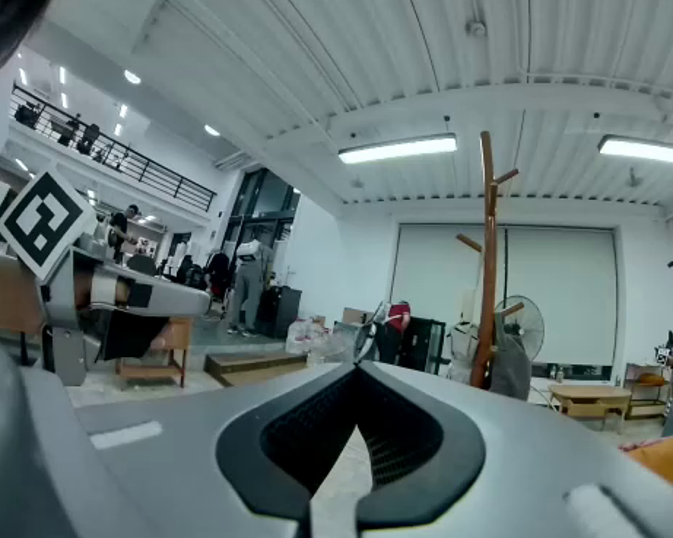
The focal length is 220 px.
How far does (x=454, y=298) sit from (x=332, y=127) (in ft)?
9.034

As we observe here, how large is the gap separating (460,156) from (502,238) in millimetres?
1485

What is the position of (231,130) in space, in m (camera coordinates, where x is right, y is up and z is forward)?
(-1.220, 1.533, 2.127)

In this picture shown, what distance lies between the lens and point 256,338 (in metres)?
3.089

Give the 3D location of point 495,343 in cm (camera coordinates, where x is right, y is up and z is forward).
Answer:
(37.0, -18.3, 43.1)

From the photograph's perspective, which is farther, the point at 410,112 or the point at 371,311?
the point at 371,311

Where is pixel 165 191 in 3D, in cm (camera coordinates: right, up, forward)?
(-560.6, 239.9, 606.7)

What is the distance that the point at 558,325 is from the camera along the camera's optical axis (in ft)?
6.742

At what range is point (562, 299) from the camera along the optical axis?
2.073 metres

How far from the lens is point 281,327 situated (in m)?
3.454

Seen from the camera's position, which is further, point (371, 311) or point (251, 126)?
point (371, 311)

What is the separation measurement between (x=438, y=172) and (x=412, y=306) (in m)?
1.995

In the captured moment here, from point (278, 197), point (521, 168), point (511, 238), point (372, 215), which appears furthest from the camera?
point (278, 197)

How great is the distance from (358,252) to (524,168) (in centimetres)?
276.8

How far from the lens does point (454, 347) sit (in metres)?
0.492

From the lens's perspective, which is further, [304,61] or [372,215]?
[372,215]

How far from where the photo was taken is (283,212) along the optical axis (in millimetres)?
5425

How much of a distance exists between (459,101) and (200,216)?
8309mm

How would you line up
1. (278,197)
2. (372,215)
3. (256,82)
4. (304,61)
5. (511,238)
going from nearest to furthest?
(304,61)
(256,82)
(511,238)
(372,215)
(278,197)

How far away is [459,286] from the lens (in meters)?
2.932

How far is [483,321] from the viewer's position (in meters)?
0.463

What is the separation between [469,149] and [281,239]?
450.2 cm

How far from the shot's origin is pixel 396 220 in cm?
352.8
